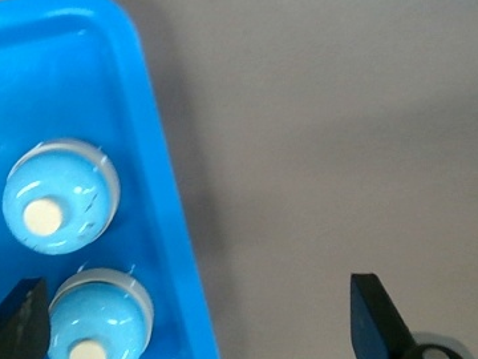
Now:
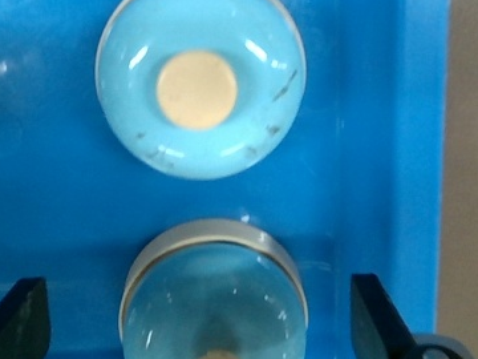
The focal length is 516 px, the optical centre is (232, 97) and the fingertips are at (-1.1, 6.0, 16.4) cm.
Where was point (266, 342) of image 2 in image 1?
[114, 333]
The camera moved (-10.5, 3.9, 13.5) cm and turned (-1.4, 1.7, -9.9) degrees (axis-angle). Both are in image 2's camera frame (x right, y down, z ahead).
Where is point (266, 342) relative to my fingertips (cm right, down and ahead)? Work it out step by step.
In image 1: (114, 333)
Lens distortion: small
With the camera's turn undone = (114, 333) rotated by (1.4, -1.7, 9.9) degrees = (61, 295)
Parallax in x = 61 - 266 = -205 px
Pixels from centre = 61 - 232 = -171 px
Depth = (focal length * move right - pixels from centre * move ahead) / parallax = (516 * (-10.5) - (-171) * 13.5) / (-205) = (-5418 - (-2308.5)) / (-205) = -3109.5 / (-205) = 15.2 cm
Right of the camera = (x - centre x) * depth / focal length = (266 - 232) * 15.2 / 516 = 1.0 cm
Down from the camera = (y - centre y) * depth / focal length = (342 - 97) * 15.2 / 516 = 7.2 cm
Offset = (right, down, depth) - fingertips = (1.0, 7.2, 15.2) - (-1.1, 6.0, 16.4) = (2.1, 1.2, -1.2) cm
Between the fingers? maybe
